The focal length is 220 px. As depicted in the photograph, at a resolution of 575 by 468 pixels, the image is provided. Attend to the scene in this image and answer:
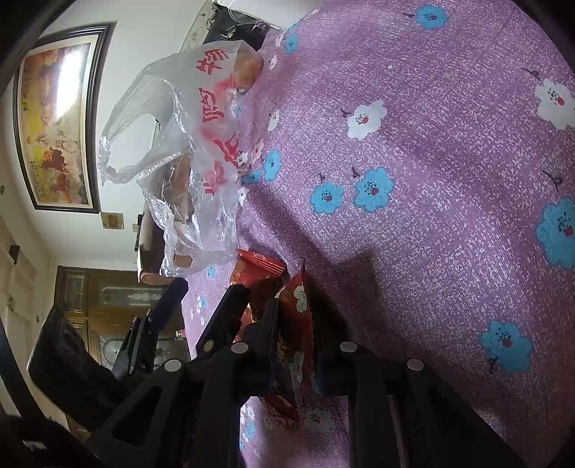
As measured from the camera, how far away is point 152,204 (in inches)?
9.19

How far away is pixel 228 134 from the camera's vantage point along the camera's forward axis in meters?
0.173

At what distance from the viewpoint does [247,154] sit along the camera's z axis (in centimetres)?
20.5

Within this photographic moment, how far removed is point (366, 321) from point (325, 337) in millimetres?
26

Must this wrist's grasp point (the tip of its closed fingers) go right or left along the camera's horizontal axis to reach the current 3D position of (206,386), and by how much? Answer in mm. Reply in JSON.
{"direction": "left", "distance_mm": 28}

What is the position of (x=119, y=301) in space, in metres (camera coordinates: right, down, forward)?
(-2.514, 0.777, 2.421)

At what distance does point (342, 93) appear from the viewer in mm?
108

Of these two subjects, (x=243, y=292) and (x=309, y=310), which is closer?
(x=309, y=310)

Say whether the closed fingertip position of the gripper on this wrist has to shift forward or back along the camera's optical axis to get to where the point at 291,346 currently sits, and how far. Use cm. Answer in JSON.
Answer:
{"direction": "back", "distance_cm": 2.0}

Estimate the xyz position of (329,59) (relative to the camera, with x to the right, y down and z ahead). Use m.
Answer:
(0.026, -0.132, 0.112)

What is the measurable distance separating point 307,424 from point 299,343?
0.246ft

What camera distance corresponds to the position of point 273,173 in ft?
0.542

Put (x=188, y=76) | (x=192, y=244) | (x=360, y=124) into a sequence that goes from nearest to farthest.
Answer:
(x=360, y=124) < (x=188, y=76) < (x=192, y=244)

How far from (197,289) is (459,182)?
0.395m

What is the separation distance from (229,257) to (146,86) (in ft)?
0.596

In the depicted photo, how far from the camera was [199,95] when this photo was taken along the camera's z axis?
0.460 ft

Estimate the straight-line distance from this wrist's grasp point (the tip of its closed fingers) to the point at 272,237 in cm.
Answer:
5.6

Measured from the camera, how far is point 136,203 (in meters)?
1.844

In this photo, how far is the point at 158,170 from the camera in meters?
0.228

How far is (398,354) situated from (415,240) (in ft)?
0.162

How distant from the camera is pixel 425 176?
7.4 cm

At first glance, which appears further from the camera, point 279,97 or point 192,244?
point 192,244

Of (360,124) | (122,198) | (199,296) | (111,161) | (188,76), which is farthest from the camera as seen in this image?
(122,198)

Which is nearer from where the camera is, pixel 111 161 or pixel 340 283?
pixel 340 283

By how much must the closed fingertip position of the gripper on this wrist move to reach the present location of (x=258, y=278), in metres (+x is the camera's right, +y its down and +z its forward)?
(-0.025, -0.016, 0.023)

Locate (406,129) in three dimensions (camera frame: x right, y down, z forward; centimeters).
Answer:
(5.1, -5.3, 7.9)

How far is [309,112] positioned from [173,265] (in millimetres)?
192
